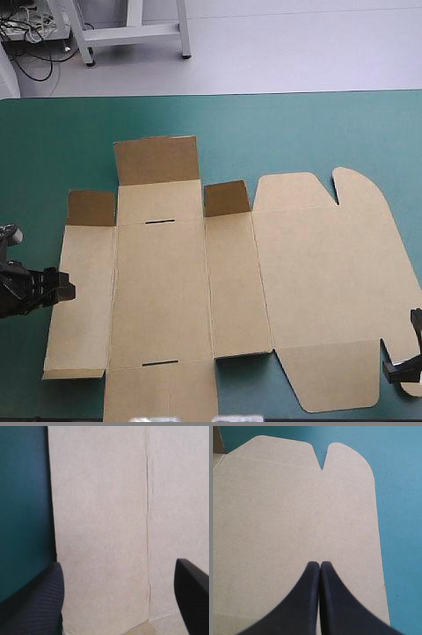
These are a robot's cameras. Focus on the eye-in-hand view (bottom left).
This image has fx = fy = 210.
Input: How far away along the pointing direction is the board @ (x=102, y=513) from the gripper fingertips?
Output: Looks like 10.8 centimetres.
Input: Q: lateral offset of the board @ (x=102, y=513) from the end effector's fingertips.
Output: Probably 1.6 centimetres left.
